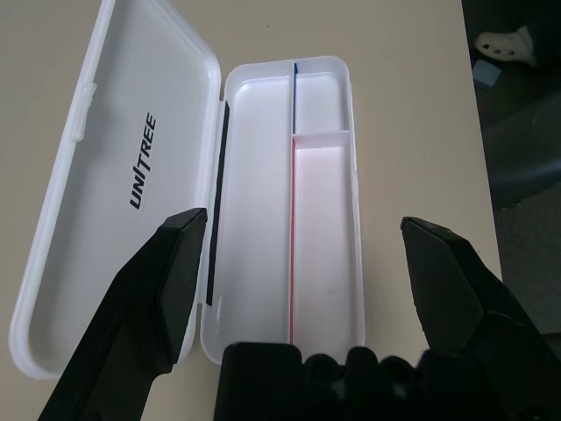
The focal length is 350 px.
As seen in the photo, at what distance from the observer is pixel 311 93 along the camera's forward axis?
24.3 cm

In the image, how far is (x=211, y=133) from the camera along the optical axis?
23.1 cm

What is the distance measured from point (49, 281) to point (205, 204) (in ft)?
0.322

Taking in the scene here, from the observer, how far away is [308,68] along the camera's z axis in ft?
0.811

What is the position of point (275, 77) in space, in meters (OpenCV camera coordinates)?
(-0.004, -0.098, 0.253)

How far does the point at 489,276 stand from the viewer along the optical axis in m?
0.081

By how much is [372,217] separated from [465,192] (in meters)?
0.056

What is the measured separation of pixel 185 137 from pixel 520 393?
0.198 meters

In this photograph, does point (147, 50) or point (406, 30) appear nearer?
point (147, 50)

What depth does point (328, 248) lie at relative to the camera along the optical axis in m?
0.201

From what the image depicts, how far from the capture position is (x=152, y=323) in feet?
0.260

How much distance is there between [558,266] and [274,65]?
985 mm

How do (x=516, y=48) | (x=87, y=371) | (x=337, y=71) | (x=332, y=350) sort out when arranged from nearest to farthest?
(x=87, y=371) < (x=332, y=350) < (x=337, y=71) < (x=516, y=48)

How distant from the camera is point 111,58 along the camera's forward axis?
17.0 centimetres

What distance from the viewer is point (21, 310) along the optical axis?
11.9 centimetres

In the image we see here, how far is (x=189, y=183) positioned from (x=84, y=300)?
0.092m

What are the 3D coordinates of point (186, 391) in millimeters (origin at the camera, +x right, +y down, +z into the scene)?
(-51, 98, 186)

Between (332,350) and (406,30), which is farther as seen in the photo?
(406,30)

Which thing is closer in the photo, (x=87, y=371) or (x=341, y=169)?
(x=87, y=371)

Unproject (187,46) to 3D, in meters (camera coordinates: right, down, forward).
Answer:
(-0.061, -0.107, 0.224)

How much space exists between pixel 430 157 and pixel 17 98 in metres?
0.338

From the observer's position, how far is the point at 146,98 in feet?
0.619

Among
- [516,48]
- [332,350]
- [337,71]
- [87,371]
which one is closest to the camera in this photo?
[87,371]
